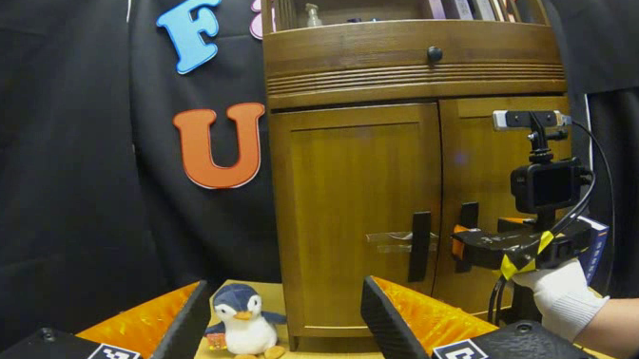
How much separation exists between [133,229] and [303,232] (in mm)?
718

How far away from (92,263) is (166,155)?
47.9 centimetres

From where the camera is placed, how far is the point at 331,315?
50.3 centimetres

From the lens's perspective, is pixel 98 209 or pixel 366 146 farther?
pixel 98 209

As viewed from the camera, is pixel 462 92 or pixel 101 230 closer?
pixel 462 92

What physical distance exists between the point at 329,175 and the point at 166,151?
27.62 inches

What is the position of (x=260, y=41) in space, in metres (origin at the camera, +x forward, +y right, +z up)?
(0.871, -0.185, 0.504)

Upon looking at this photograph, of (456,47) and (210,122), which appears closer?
(456,47)

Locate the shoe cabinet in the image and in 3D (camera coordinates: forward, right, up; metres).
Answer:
[413,185], at (0.442, 0.141, -0.012)

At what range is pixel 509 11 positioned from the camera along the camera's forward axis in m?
0.494

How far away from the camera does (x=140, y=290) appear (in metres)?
0.863

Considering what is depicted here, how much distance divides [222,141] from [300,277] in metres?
0.605

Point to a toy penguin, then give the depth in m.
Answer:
[246,309], 0.526 m

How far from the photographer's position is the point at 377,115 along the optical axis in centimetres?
42.9

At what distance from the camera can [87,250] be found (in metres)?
0.690

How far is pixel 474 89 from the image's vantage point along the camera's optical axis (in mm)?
403

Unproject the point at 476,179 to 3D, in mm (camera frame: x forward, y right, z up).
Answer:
(439, 251, -4)

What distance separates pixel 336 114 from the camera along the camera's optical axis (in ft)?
1.425

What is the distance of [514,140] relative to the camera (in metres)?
0.421
